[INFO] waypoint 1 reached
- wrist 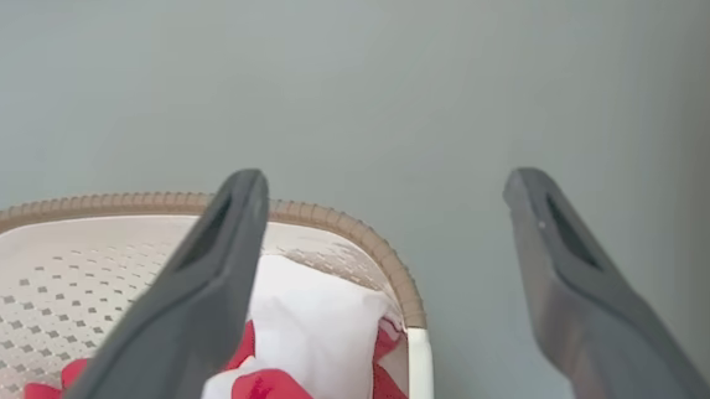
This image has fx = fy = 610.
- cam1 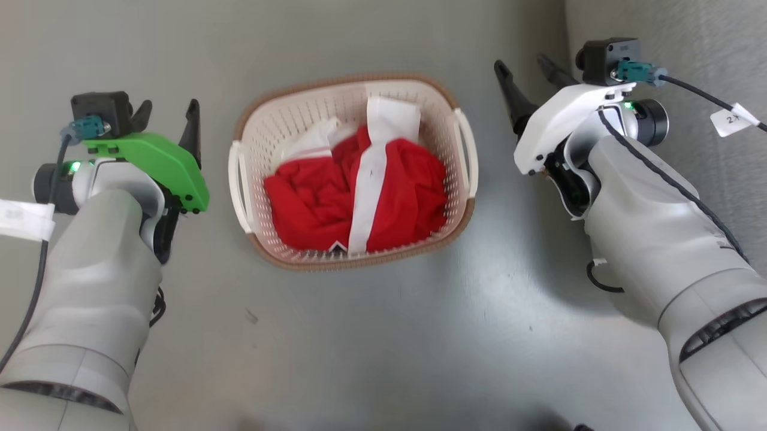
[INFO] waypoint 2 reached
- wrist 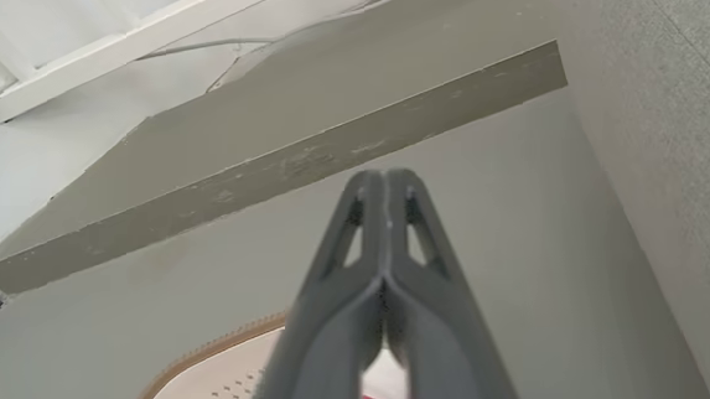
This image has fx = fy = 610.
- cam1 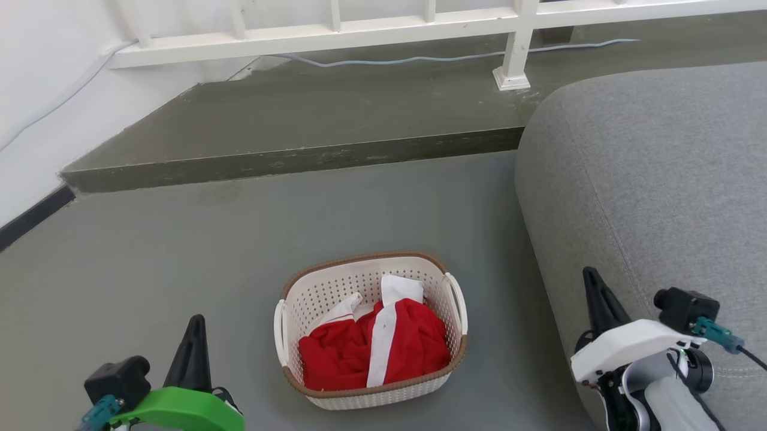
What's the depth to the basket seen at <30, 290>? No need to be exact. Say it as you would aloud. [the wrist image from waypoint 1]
Three hundred seventy-two millimetres.

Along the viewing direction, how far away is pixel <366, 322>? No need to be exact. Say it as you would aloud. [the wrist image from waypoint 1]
Three hundred forty-four millimetres.

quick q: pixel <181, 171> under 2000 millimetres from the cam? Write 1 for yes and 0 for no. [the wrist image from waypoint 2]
1

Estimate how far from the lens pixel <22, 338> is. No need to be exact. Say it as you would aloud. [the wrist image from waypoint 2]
Nine hundred thirty-one millimetres.

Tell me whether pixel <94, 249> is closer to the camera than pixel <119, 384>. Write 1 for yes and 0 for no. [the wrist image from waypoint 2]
0

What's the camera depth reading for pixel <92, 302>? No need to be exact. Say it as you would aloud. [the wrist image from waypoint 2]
Nine hundred ten millimetres.

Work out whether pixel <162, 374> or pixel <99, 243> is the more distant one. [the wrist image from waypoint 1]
Pixel <99, 243>.

